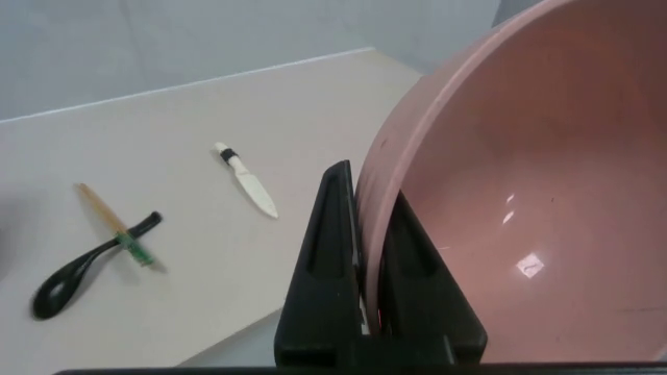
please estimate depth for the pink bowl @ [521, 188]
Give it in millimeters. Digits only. 151
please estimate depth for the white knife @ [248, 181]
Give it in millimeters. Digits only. 527
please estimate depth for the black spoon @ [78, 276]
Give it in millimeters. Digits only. 370
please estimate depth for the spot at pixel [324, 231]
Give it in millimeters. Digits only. 88
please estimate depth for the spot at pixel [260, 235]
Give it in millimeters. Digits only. 462
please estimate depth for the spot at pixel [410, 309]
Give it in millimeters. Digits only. 69
